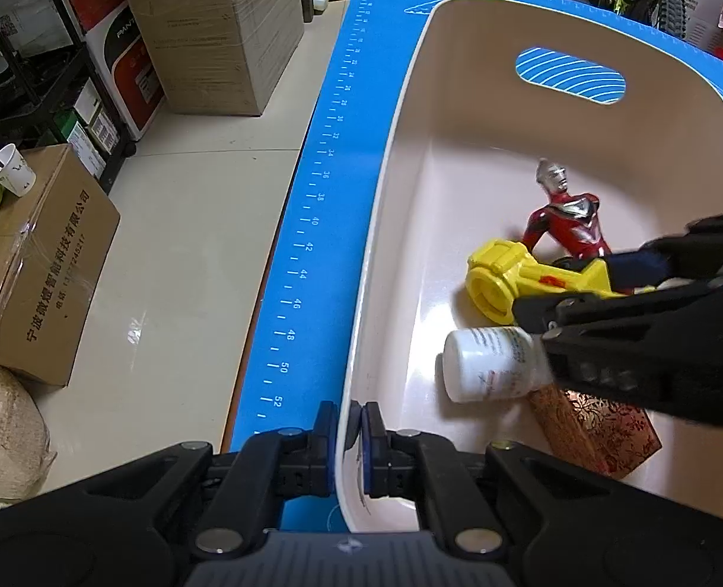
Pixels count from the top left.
Q: Depth estimate for the spot at pixel 233,502, please.
A: 7 centimeters
Q: Depth estimate for the spot at pixel 646,322, please.
A: 11 centimeters
Q: Depth estimate for the spot at pixel 67,573, please.
A: 4 centimeters
Q: Depth estimate for the spot at pixel 694,325, please.
A: 9 centimeters
